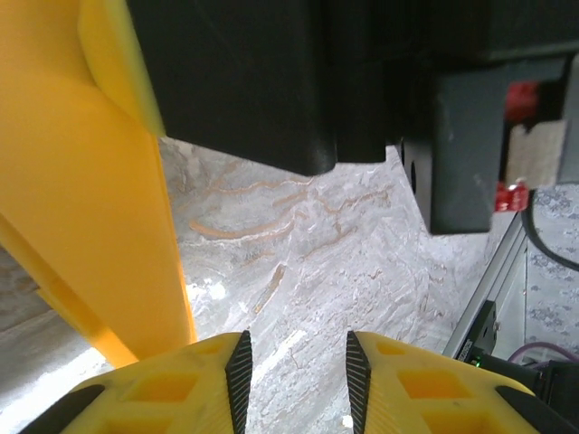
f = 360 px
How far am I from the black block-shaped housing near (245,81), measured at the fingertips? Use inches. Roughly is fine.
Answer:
About 3 inches.
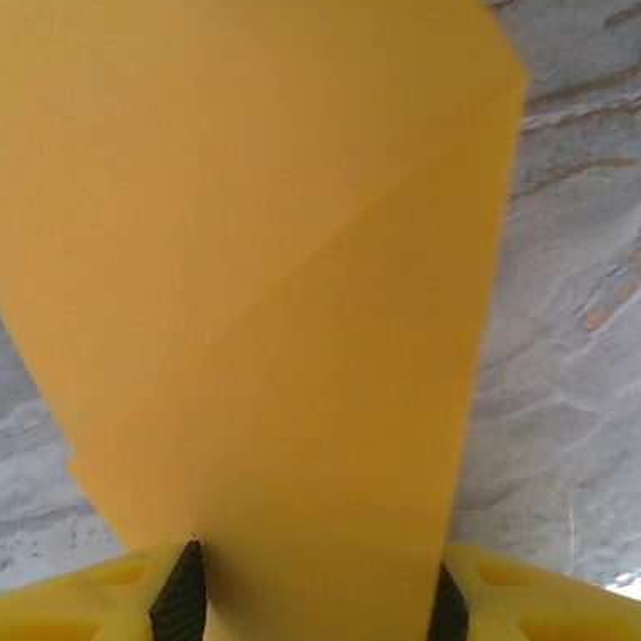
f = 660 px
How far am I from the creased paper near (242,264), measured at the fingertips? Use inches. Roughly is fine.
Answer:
About 2 inches.
